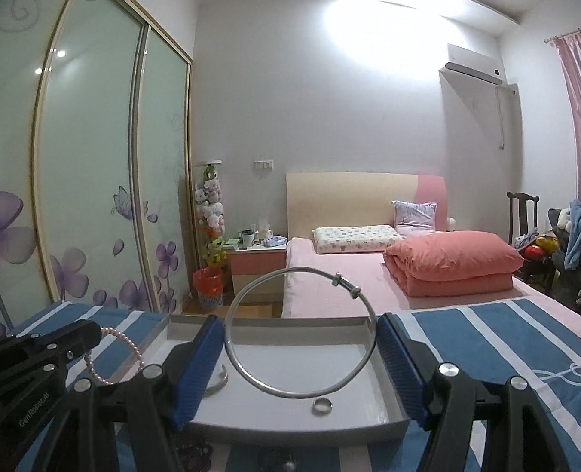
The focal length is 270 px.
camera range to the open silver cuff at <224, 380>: 280 mm
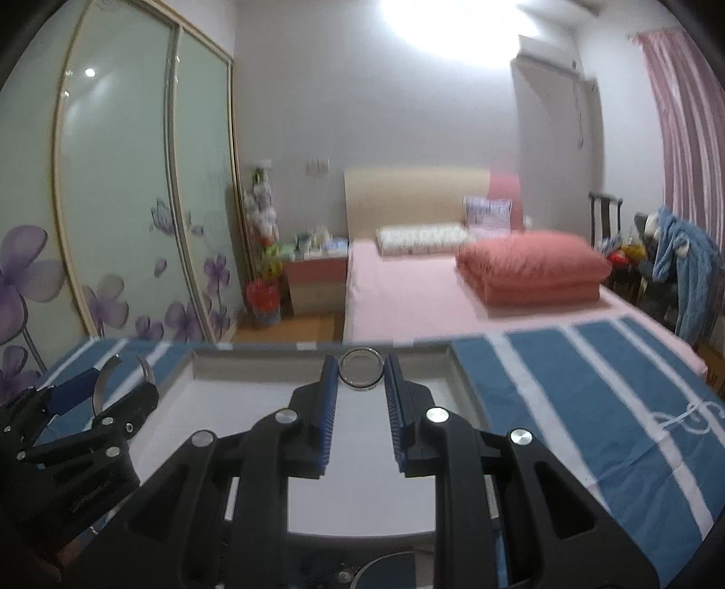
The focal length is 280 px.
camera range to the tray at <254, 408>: 263 mm
